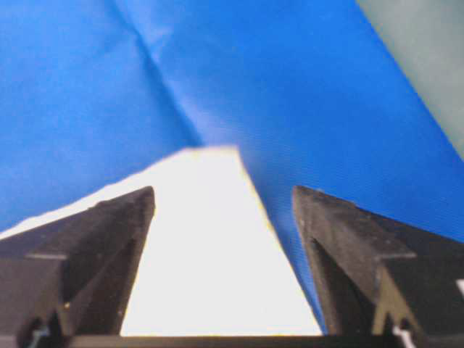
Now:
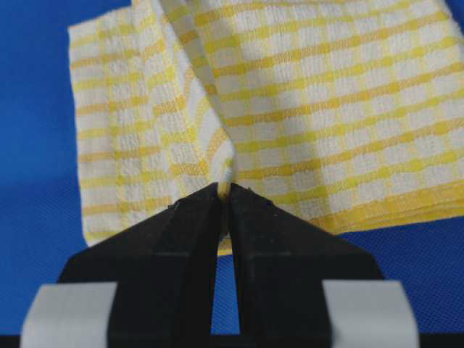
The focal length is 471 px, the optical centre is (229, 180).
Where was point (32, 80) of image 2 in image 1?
out of view
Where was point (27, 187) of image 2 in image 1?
out of view
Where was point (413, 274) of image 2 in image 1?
out of view
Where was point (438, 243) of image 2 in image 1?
out of view
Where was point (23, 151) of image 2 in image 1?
out of view
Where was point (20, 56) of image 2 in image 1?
out of view
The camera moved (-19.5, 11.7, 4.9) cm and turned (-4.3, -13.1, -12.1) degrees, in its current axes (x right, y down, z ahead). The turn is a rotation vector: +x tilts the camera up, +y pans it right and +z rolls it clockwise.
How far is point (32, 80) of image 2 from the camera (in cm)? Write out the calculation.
Match in image 1: out of view, so can't triangulate
Estimated depth ≈ 27.7 cm
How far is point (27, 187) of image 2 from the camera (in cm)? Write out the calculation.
Match in image 1: out of view, so can't triangulate
Estimated depth ≈ 25.0 cm
